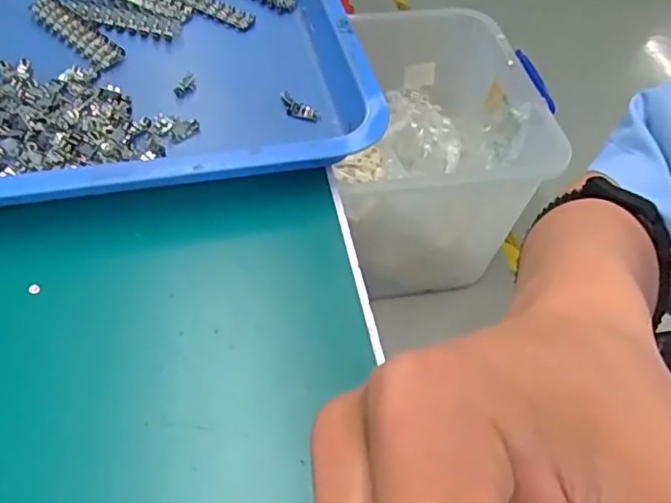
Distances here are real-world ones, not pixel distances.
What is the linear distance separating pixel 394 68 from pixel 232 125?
3.106 ft

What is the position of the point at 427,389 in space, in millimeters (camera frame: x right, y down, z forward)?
(17, 25, 107)

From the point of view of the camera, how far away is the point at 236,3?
21.55 inches

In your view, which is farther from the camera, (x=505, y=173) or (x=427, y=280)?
(x=427, y=280)

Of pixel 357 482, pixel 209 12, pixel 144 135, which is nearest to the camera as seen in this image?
pixel 357 482

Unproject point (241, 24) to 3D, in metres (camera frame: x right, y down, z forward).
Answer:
(-0.084, -0.202, 0.527)

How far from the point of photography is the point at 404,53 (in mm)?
1301

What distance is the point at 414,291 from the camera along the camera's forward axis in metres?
1.235

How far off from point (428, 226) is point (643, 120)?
2.432 ft

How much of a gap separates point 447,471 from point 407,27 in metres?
1.270

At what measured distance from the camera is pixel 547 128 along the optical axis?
102.9 centimetres

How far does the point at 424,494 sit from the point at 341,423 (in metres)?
0.030

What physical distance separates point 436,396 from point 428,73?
1.312 meters

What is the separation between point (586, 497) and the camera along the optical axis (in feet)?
0.364

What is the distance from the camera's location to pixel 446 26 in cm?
123.4

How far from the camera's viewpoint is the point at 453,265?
1.185 metres

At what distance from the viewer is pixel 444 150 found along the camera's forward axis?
117.2 centimetres

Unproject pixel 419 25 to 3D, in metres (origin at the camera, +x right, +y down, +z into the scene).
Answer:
(0.178, -0.478, 1.253)

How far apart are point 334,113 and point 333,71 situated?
1.57 inches

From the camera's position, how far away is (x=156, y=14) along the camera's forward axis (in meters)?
0.509

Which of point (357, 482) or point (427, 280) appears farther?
point (427, 280)

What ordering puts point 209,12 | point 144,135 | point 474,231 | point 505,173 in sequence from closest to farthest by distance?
point 144,135, point 209,12, point 505,173, point 474,231

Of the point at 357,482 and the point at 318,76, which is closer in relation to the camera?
the point at 357,482
